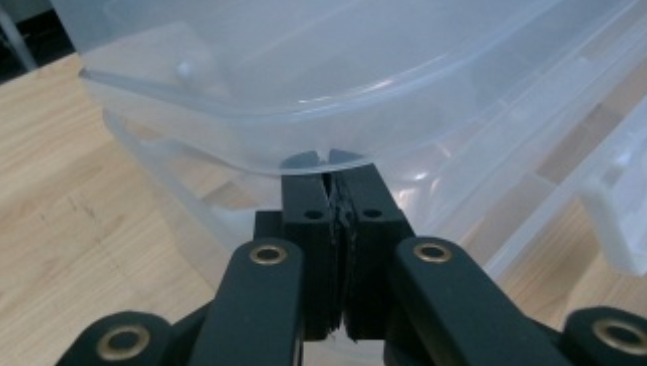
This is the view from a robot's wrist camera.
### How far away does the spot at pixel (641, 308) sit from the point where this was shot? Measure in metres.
I'd estimate 0.239 metres.

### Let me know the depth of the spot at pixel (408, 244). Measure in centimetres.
8.2 centimetres, roughly.

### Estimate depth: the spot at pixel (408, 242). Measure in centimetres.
Roughly 8.3 centimetres from the viewpoint.

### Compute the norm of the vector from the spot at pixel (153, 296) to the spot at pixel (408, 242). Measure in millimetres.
Straight line: 205 millimetres.

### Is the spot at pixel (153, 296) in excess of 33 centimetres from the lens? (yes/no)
no

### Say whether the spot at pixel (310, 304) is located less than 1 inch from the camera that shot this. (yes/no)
no

